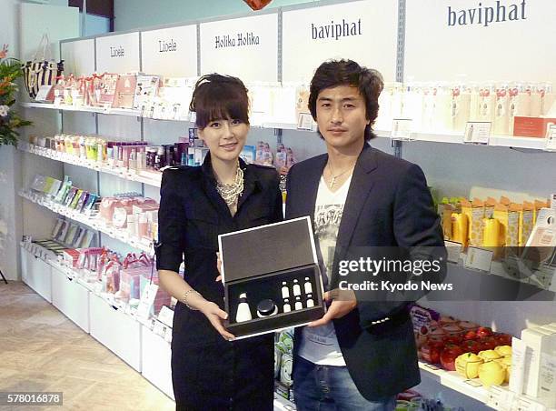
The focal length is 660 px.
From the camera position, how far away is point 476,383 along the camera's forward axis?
2.43 meters

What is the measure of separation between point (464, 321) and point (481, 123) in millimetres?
1003

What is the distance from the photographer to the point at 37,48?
6684 mm

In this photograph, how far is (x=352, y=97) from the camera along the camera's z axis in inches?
80.4

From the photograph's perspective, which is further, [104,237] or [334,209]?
[104,237]

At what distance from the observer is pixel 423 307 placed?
2963 millimetres

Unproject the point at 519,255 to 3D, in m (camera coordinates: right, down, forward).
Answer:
(0.87, 0.18, 2.38)

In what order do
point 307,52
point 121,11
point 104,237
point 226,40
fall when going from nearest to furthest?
point 307,52
point 226,40
point 104,237
point 121,11

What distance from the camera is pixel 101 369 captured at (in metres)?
4.73

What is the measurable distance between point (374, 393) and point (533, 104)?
1154 millimetres

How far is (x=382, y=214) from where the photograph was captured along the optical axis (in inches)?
77.3

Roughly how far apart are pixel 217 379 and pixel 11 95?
17.1 ft

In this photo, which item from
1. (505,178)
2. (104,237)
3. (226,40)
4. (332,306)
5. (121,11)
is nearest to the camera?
(332,306)

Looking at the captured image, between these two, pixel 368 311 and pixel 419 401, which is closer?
pixel 368 311

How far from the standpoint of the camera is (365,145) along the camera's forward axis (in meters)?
2.13

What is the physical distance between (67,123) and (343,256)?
5.57m

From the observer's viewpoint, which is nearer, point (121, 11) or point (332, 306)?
point (332, 306)

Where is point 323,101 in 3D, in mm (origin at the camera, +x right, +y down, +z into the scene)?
(144, -327, 2066)

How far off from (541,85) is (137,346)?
3.33 metres

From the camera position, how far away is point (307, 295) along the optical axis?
1.99 metres

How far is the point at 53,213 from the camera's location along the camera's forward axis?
7062 millimetres

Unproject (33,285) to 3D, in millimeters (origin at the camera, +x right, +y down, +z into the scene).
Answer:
(-2498, 811, 6715)

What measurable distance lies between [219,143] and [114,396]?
268 cm
